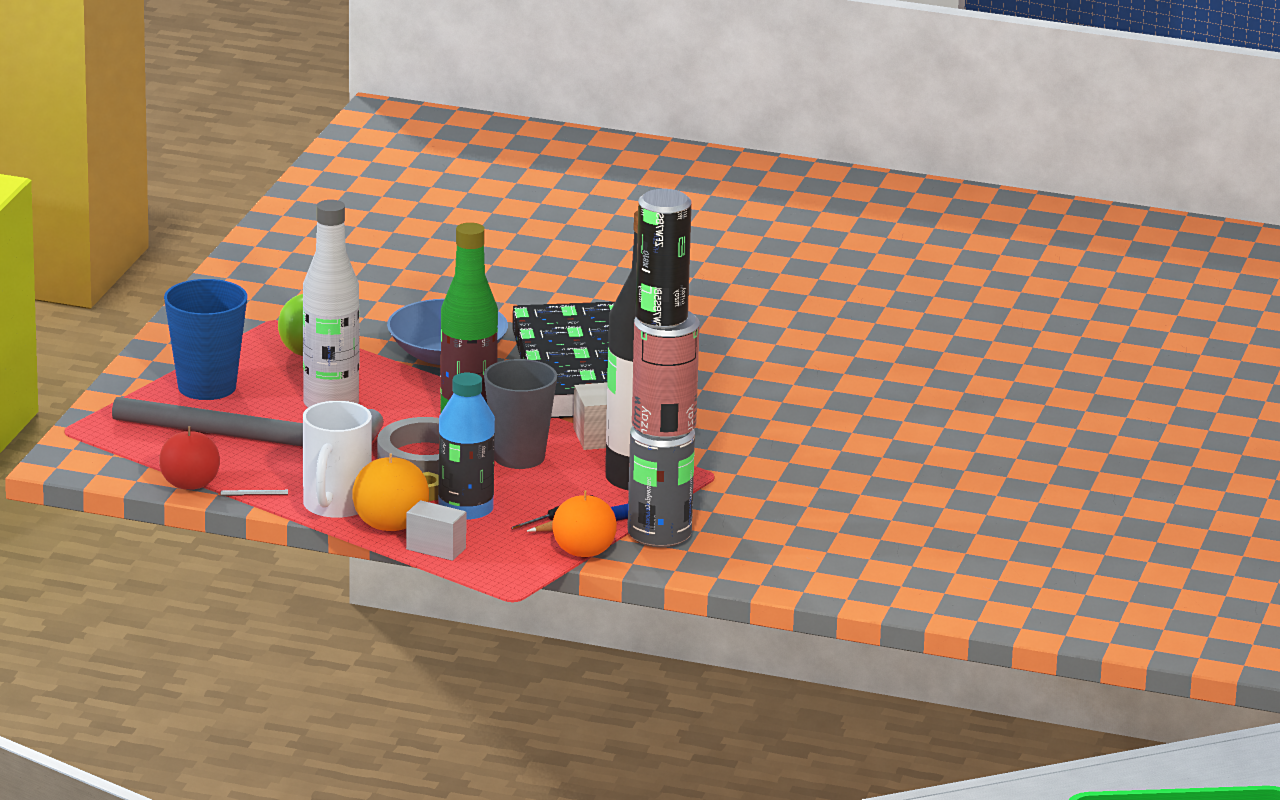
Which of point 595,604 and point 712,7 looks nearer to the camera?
point 712,7

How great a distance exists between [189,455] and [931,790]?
1.182 meters

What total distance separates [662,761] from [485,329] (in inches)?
40.40

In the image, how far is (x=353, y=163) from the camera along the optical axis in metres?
6.174

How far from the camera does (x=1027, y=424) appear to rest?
5.600 metres

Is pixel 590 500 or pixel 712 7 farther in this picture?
pixel 712 7

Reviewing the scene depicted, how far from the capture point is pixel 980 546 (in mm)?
5348

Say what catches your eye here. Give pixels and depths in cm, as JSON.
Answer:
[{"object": "bottle", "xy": [467, 449], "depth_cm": 533.2}, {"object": "mug", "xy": [334, 455], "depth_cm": 533.3}]

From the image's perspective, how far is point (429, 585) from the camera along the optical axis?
21.789 ft

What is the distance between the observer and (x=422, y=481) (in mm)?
5320

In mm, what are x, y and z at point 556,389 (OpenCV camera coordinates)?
(-90, -11, 5579)

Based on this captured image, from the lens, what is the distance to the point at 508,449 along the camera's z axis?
5.461 meters

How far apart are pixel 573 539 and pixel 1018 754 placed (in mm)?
1272

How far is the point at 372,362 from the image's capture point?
569.1 centimetres

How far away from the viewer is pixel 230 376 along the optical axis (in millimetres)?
5598

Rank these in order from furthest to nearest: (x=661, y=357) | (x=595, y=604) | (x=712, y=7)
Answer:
(x=595, y=604)
(x=712, y=7)
(x=661, y=357)

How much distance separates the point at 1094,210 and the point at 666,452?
1.014 m

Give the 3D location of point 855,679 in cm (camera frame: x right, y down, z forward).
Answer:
(27.0, 35.0, 651.4)
